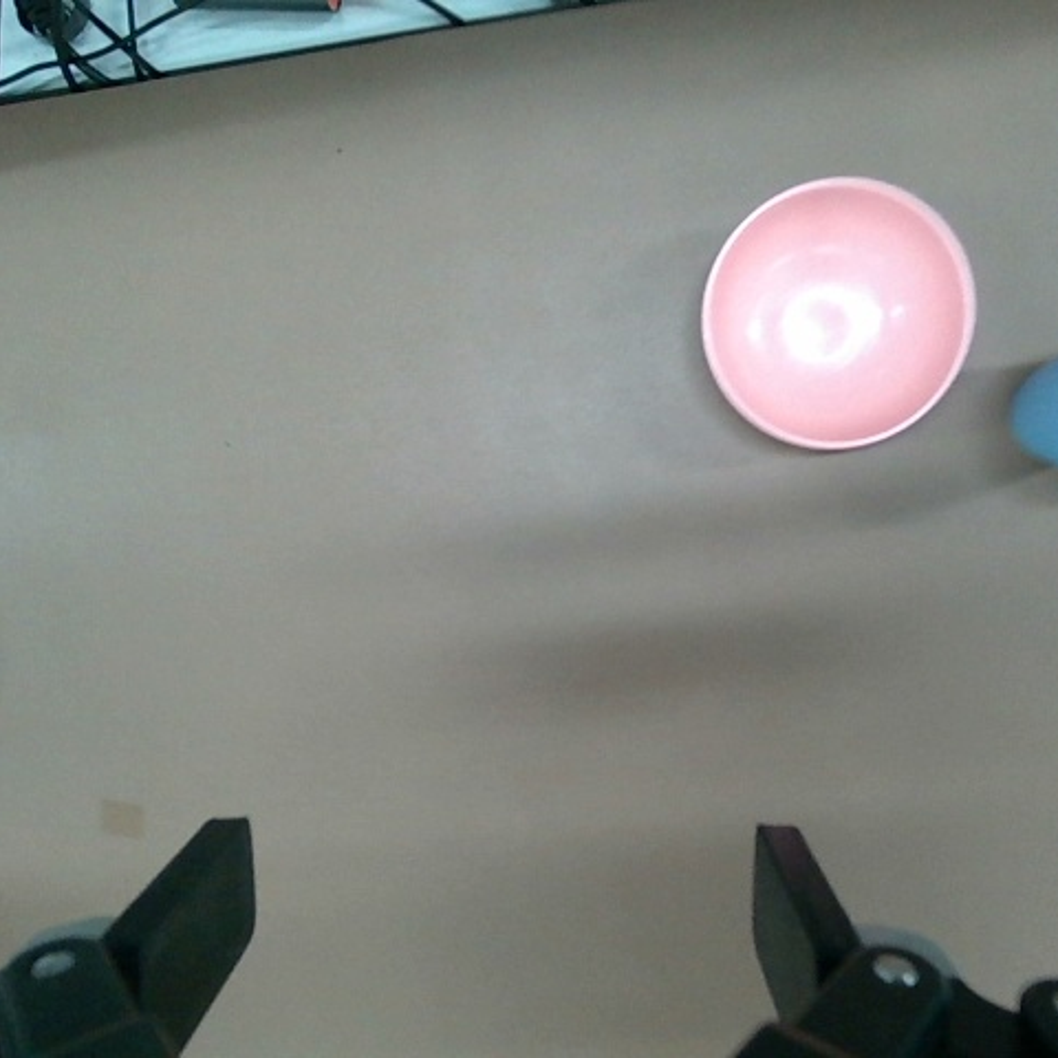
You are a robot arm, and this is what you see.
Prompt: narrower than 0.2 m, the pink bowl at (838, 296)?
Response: Yes.

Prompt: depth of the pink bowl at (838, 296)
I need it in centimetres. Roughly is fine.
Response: Approx. 48 cm.

